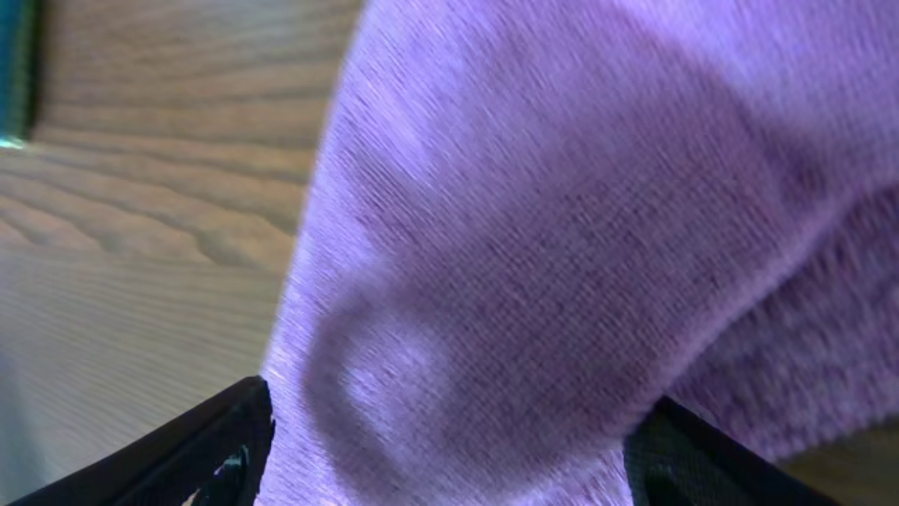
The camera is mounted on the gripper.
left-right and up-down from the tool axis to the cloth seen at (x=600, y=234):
0.04 metres to the right, then 0.03 metres up
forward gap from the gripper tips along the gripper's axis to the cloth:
0.03 metres
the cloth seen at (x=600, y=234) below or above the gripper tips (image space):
above
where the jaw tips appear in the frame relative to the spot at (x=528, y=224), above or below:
below
